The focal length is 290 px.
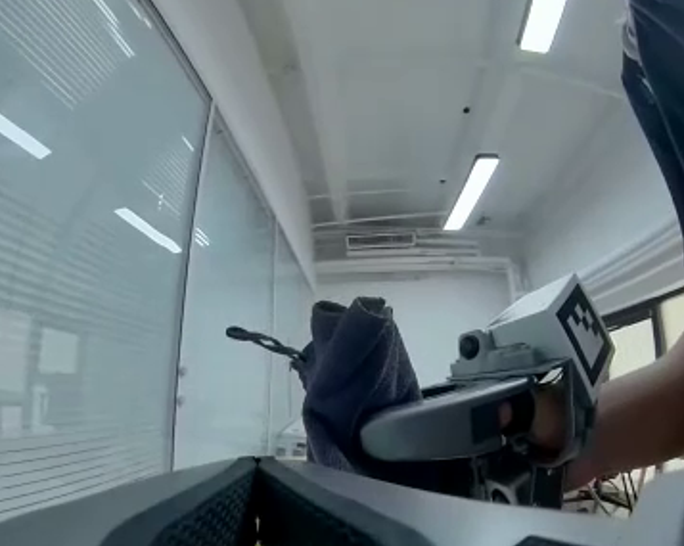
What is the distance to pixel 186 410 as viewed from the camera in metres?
0.763

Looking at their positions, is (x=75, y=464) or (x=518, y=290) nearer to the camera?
(x=75, y=464)

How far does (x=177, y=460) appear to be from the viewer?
0.666 metres

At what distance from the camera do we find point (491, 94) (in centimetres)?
226.1

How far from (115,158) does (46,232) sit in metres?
0.295

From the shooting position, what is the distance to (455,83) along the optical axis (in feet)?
7.587

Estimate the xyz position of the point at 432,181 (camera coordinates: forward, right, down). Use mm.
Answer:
(3399, 1040, -1042)

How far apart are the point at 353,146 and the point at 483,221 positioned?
2018 mm

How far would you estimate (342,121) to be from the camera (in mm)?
2646

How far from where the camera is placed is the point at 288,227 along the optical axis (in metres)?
2.512

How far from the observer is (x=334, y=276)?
4152 millimetres

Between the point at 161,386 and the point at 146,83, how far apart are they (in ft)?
3.064

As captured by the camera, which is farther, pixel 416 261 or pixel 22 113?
pixel 416 261

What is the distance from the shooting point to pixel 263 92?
201.9cm

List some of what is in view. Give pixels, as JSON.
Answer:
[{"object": "cloth", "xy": [361, 370]}]

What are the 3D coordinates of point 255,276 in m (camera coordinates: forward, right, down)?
(1.581, -0.476, 0.015)

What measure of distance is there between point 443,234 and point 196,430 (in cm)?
382.5

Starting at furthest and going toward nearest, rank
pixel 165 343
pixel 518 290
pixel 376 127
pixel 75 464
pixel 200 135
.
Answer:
pixel 518 290, pixel 376 127, pixel 200 135, pixel 165 343, pixel 75 464
